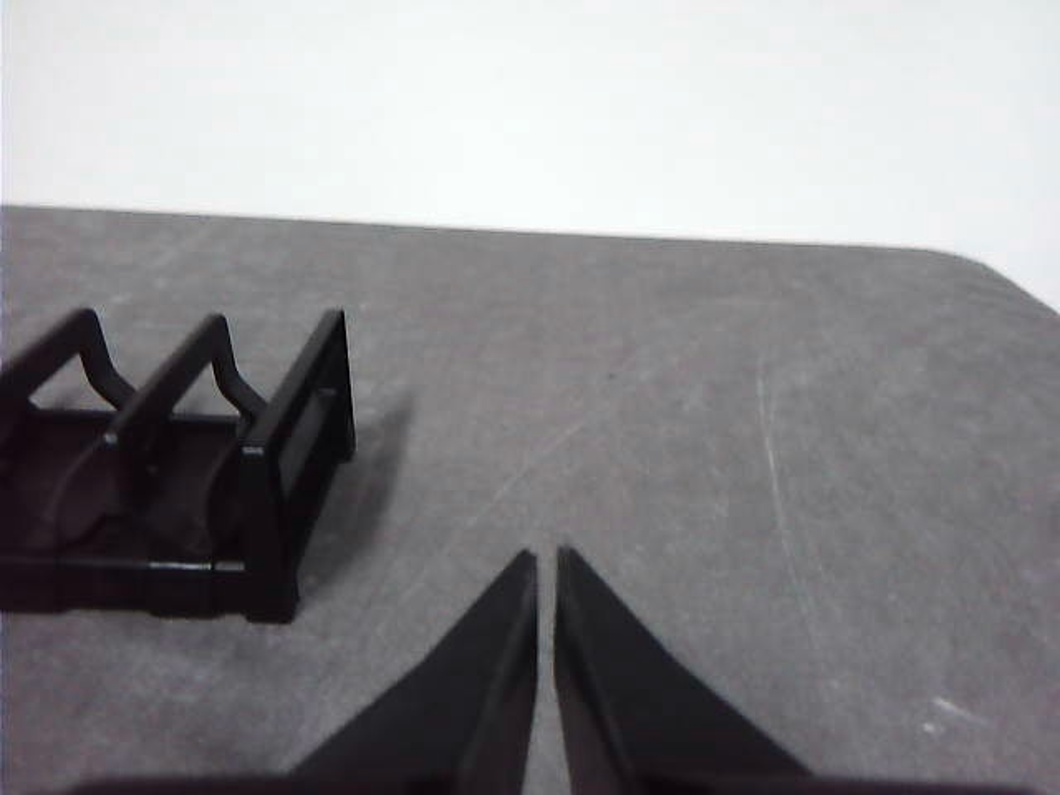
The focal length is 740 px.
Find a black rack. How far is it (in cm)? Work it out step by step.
Location: (141, 505)
Edge pixels: (175, 613), (177, 348)
Apparent size = √((177 - 175)² + (613 - 348)²) = 265 px
Actual size ≈ 10.4 cm
Depth = focal length × actual size / apparent size = 740 × 10.4 / 265 = 29.0 cm
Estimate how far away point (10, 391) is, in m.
0.284
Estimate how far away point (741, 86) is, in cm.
64.9
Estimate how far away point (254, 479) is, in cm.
24.9
